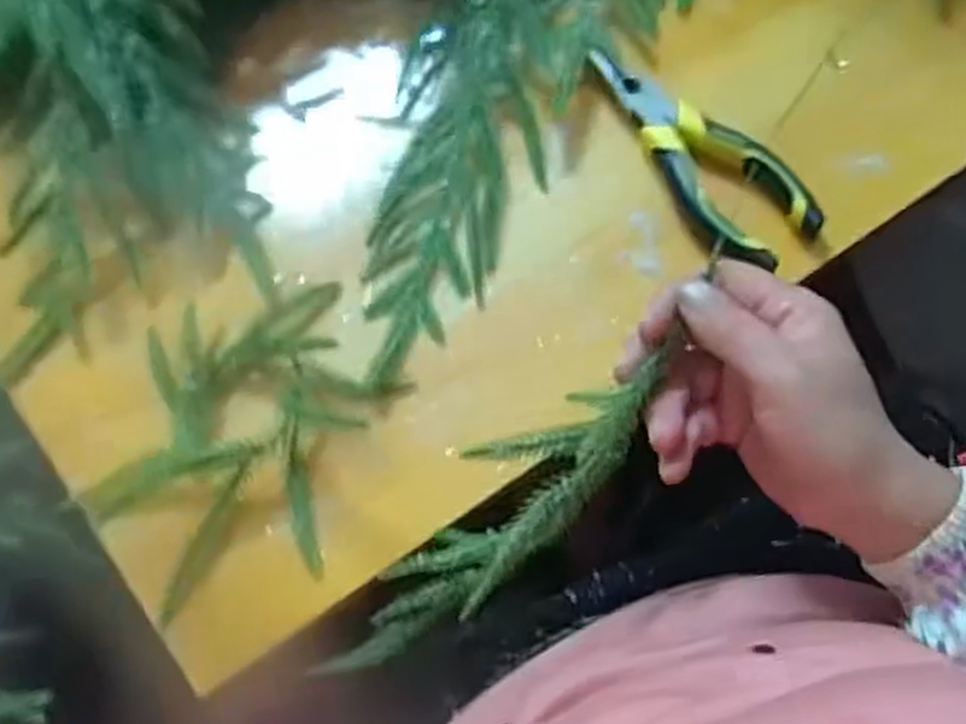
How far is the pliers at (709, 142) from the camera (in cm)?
46.1
